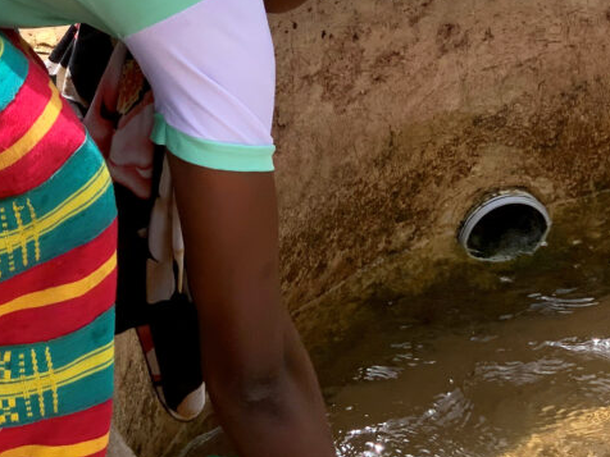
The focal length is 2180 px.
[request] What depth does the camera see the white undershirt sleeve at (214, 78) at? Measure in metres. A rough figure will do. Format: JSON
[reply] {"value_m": 2.36}
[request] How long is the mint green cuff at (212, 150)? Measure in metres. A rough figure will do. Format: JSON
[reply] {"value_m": 0.14}
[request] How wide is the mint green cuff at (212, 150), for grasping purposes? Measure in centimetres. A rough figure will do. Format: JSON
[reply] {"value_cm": 3}
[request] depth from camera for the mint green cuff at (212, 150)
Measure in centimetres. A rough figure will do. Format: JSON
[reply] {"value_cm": 238}
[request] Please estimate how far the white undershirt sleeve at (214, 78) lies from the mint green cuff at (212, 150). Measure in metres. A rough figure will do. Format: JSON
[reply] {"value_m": 0.08}
